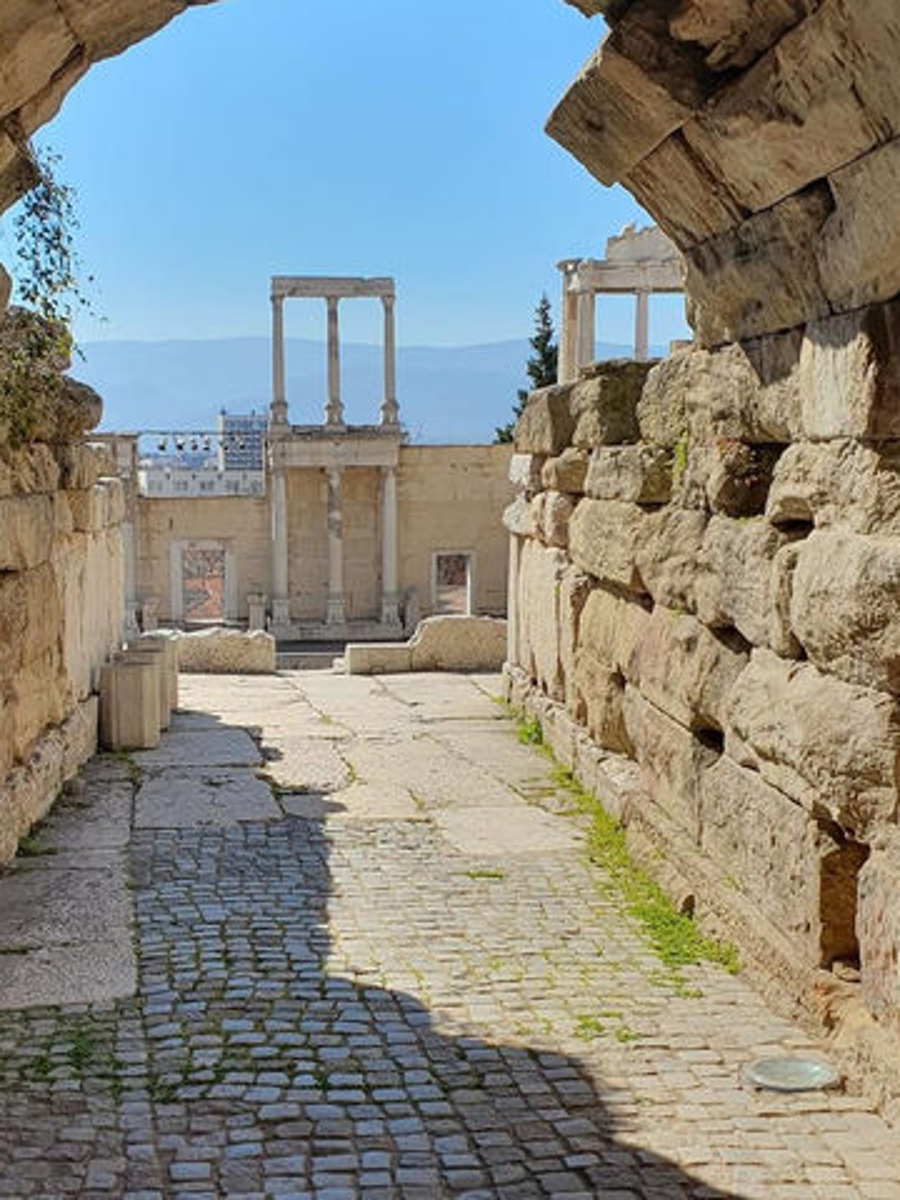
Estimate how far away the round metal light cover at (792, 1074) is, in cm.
478.9
